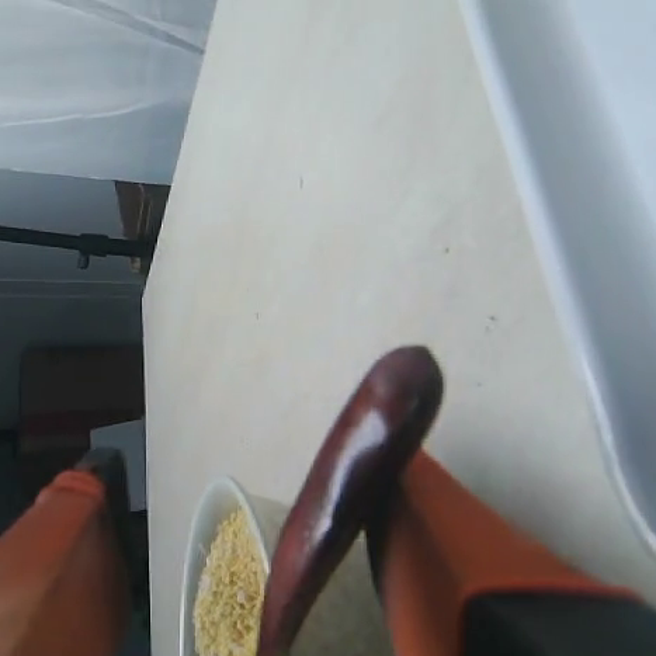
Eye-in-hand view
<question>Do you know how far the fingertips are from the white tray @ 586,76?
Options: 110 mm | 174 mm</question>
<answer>110 mm</answer>
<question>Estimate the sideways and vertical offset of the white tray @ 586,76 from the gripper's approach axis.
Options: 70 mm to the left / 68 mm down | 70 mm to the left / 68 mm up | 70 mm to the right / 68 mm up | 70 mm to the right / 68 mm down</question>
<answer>70 mm to the right / 68 mm up</answer>
